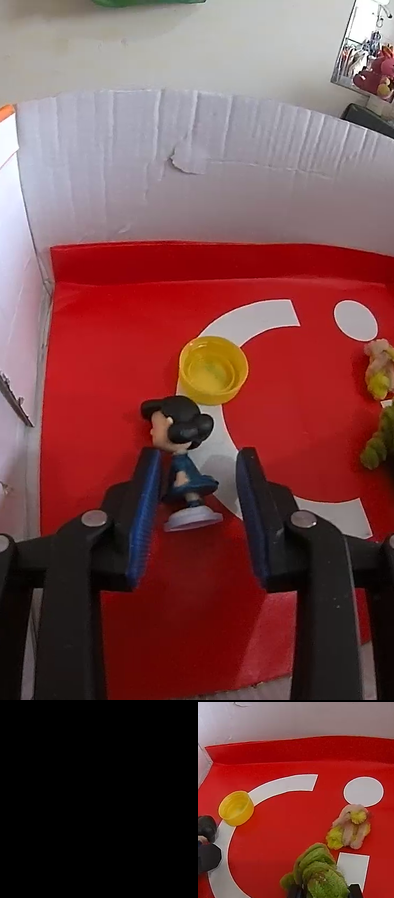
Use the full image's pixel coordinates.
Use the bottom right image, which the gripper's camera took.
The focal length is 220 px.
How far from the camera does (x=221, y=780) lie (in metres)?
0.231

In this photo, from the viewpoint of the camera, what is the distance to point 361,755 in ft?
0.604

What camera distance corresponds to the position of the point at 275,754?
21.4 centimetres

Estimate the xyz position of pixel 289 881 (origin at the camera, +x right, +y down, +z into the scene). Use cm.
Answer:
(-0.5, 4.9, 12.6)

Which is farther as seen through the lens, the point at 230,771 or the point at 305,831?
the point at 230,771

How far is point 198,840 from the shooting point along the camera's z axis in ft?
0.539

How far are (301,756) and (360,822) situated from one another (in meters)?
0.097

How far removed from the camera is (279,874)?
0.462 feet

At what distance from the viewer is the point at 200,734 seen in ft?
0.738

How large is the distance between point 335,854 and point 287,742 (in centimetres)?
11.3

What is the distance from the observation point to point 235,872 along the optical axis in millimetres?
151

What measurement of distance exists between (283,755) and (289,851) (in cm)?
10.0

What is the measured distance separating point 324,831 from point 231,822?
0.255 feet

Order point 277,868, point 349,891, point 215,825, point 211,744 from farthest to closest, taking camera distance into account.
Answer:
point 211,744, point 215,825, point 277,868, point 349,891

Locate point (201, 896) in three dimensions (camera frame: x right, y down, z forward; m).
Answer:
(-0.073, 0.069, 0.143)

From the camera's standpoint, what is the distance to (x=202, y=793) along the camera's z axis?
0.229m

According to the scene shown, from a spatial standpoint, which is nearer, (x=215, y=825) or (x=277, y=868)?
(x=277, y=868)
